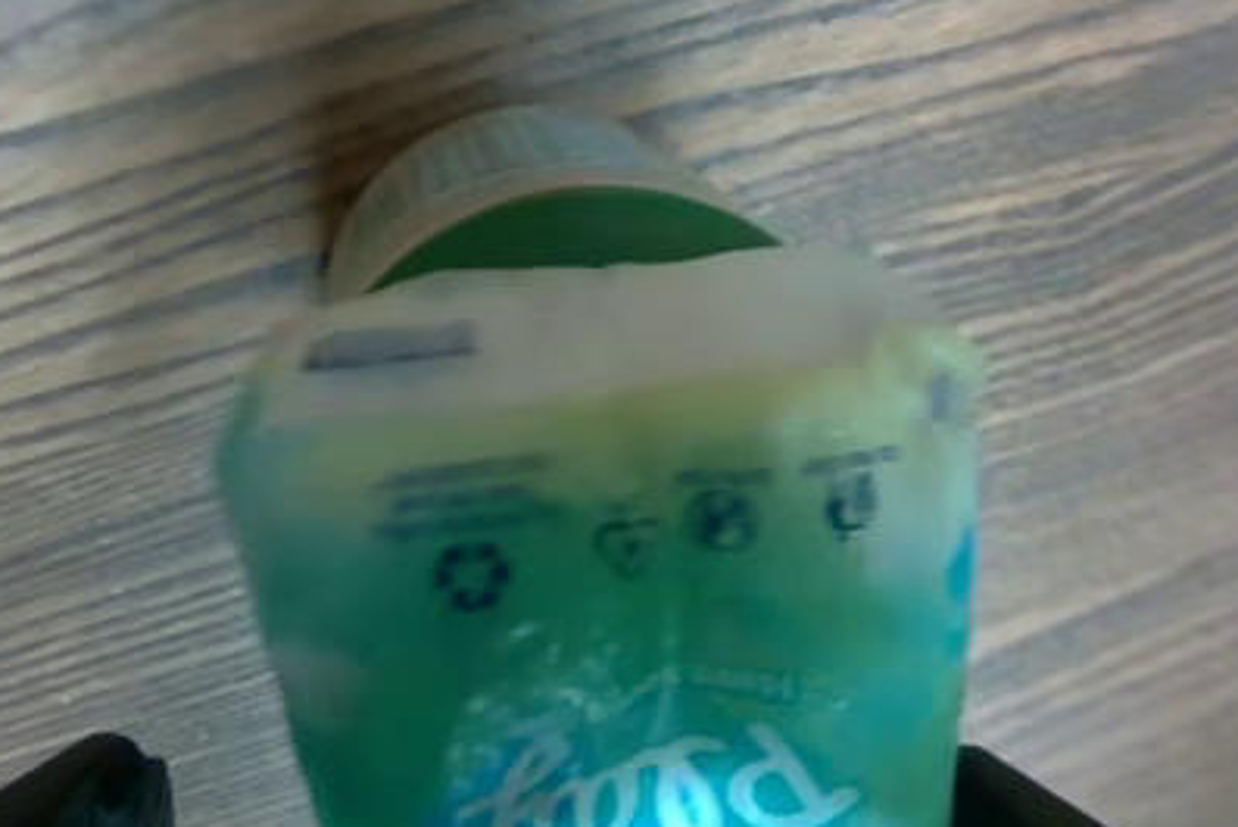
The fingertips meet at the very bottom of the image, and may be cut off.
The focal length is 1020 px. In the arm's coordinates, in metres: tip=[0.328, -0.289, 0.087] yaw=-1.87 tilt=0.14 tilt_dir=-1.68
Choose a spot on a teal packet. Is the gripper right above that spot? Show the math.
Teal packet: pixel (600, 479)
Where the gripper would land: (463, 403)
Gap right in the image ≈ 0.003 m
Gap up in the image ≈ 0.041 m (measured parallel to the ground, though from here the point appears below the landing spot)
Image right, in the arm's axes = (cos(yaw), sin(yaw)) = (cos(-1.87), sin(-1.87)) = (-0.295, -0.956)
Image up, in the arm's axes = (-sin(yaw), cos(yaw)) = (0.956, -0.295)
Move = gap right × image right + gap up × image up = 0.003 × (-0.295, -0.956) + 0.041 × (0.956, -0.295) = (0.038, -0.015) m
Goal = tip + move = (0.328, -0.289) + (0.038, -0.015) = (0.366, -0.304) m
Distance to move = √(0.038² + (-0.015)²) = 0.041 m
Lined up (within 0.02 m)? 0.041 ≥ 0.02, so no
